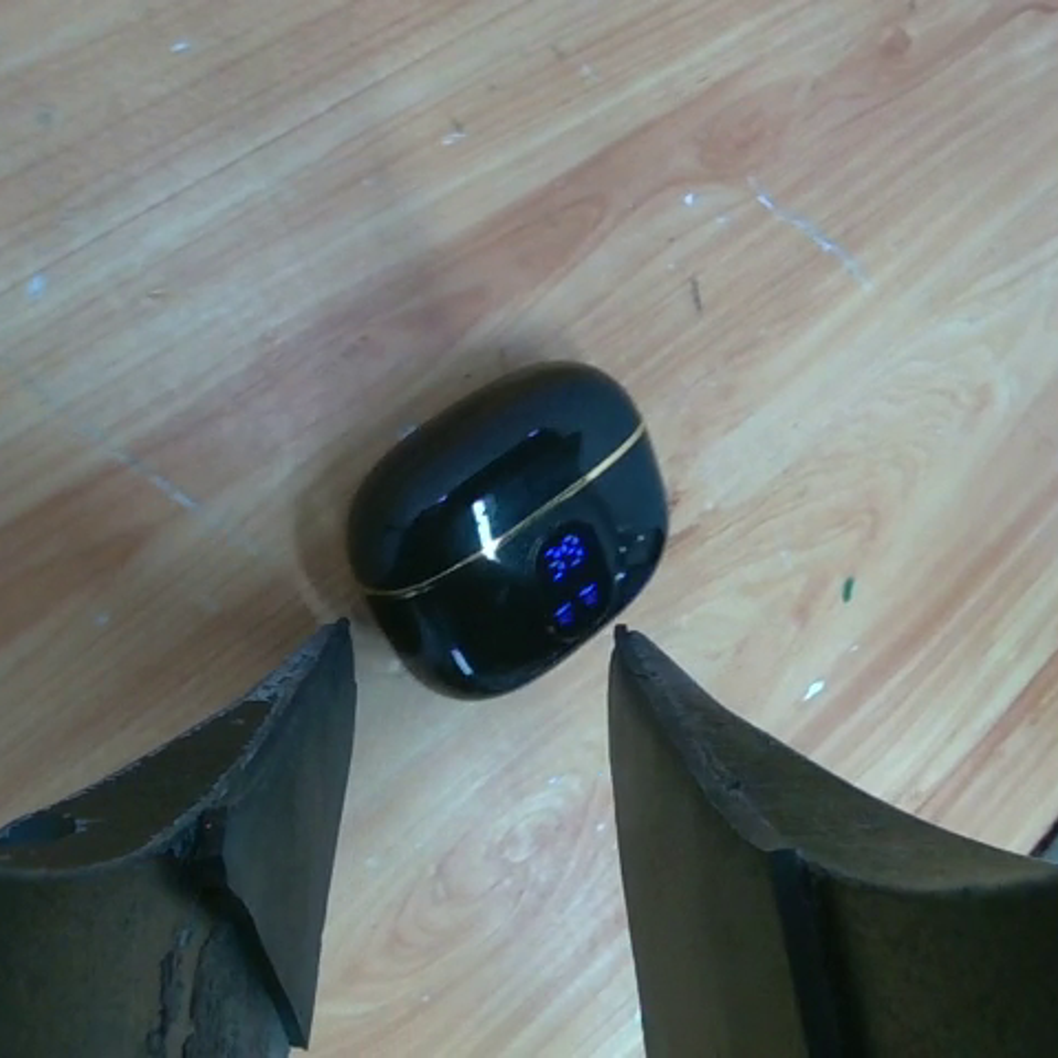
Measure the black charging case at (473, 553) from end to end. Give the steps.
Actual span ~ 5.1 cm
Endpoints: (374, 616), (649, 444)
Span in the image = sqrt((649 - 374)**2 + (616 - 444)**2) = 324 px
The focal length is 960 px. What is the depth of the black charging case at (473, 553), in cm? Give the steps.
Depth = focal length * actual span / span in the image = 960 * 5.1 / 324 = 15.1 cm
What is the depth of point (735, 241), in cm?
18.1
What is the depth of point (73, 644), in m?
0.131
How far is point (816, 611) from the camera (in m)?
0.221
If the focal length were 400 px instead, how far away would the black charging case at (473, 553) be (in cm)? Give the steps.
Depth = focal length * actual span / span in the image = 400 * 5.1 / 324 = 6.3 cm
